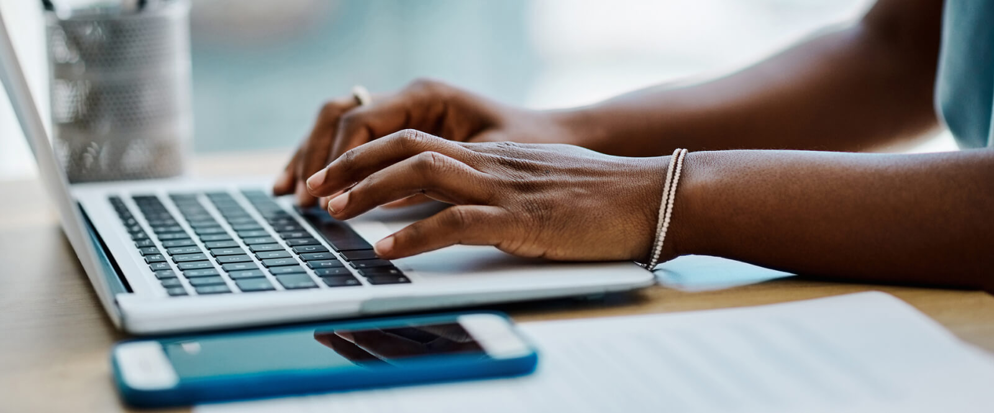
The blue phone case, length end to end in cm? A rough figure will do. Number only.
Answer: 13
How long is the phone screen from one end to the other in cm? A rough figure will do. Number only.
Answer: 10
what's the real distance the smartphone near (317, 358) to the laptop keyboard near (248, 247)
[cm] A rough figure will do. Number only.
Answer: 14
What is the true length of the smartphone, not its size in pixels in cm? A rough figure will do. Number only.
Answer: 14
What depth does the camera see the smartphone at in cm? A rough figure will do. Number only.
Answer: 45
